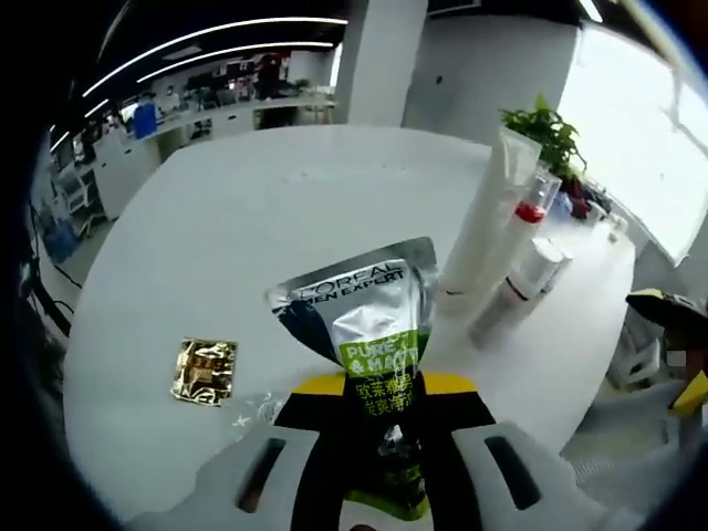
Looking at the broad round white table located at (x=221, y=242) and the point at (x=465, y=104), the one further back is the point at (x=465, y=104).
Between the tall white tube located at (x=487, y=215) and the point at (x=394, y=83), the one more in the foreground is the tall white tube located at (x=487, y=215).
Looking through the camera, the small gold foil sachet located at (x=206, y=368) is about 0.154 m away.
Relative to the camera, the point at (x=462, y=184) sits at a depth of 0.546 m.
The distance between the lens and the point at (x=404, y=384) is 0.098 m.
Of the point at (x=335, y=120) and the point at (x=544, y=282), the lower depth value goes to the point at (x=544, y=282).
